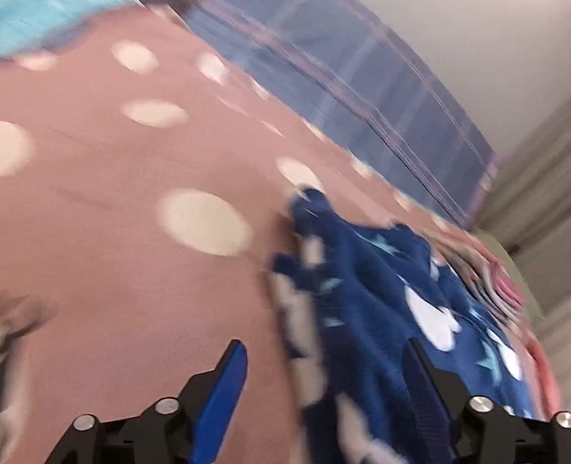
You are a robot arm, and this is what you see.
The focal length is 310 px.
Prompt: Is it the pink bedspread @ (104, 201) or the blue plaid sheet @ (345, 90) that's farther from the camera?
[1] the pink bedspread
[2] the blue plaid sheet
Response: [2] the blue plaid sheet

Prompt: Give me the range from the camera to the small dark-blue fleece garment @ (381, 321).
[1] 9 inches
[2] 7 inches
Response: [2] 7 inches

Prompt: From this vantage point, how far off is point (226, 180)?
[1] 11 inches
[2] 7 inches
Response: [1] 11 inches

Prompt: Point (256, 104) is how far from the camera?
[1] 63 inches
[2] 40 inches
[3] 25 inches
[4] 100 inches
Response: [3] 25 inches

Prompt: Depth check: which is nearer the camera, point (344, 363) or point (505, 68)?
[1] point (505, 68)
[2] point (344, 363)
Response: [2] point (344, 363)

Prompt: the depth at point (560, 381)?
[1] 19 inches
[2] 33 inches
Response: [2] 33 inches

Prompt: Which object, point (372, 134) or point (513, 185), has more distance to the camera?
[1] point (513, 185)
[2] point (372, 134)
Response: [1] point (513, 185)

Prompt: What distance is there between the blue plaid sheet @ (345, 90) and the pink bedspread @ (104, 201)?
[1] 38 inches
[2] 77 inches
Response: [1] 38 inches

